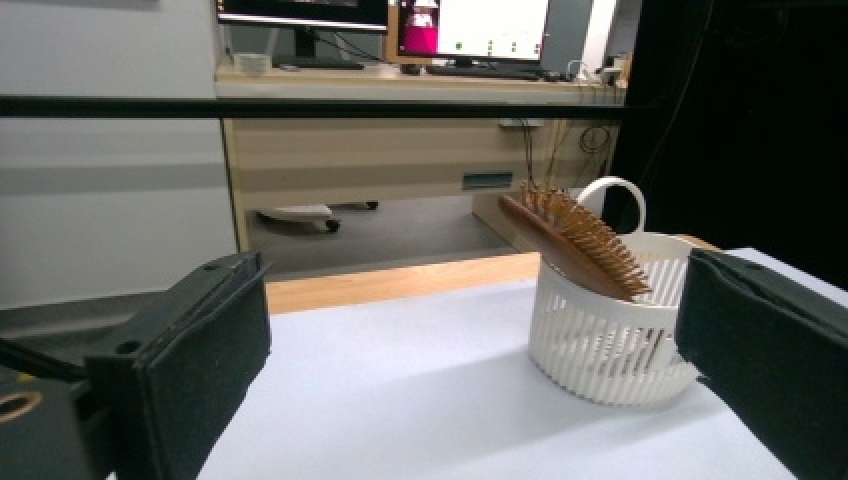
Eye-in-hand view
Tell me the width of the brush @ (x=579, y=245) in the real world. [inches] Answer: 1.7 in.
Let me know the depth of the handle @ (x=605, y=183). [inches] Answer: 14.4 in.
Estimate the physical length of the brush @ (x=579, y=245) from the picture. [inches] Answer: 4.3 in.
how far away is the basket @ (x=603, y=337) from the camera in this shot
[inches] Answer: 12.4 in.
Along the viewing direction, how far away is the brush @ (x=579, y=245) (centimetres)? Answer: 27.9 cm.
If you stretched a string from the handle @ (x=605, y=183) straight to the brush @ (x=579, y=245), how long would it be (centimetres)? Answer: 11.5 cm.
